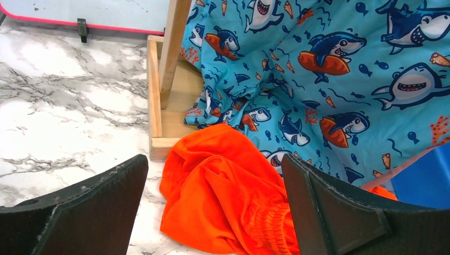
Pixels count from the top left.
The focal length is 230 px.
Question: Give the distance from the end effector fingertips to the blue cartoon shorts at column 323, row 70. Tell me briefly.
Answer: My estimate: 9.1 inches.

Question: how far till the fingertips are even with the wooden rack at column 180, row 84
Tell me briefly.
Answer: Roughly 11.4 inches ahead of the tips.

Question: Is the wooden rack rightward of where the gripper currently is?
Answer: No

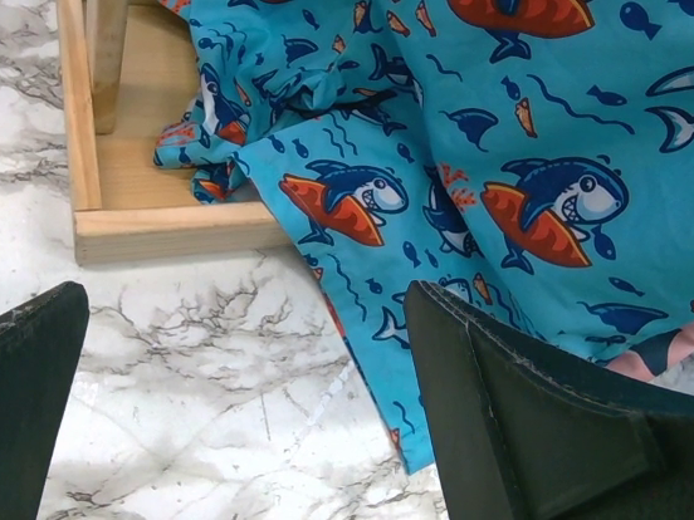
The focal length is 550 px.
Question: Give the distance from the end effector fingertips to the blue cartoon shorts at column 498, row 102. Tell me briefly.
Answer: My estimate: 8.4 inches.

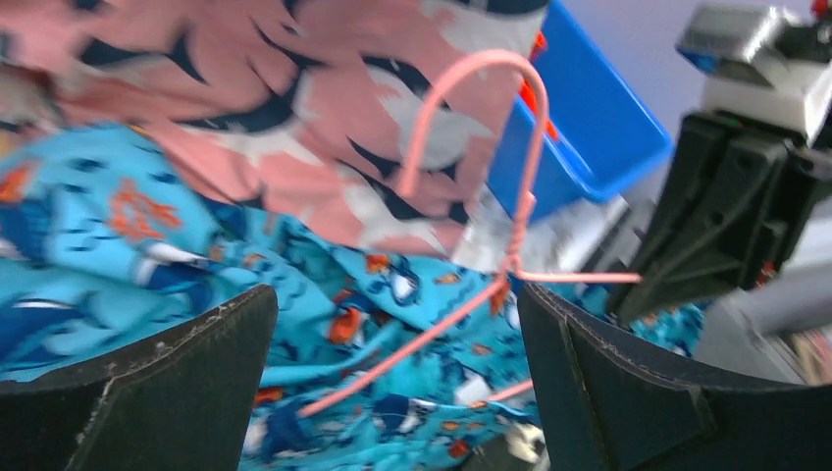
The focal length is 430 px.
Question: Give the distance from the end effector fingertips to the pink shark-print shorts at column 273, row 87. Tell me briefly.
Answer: My estimate: 10.0 inches.

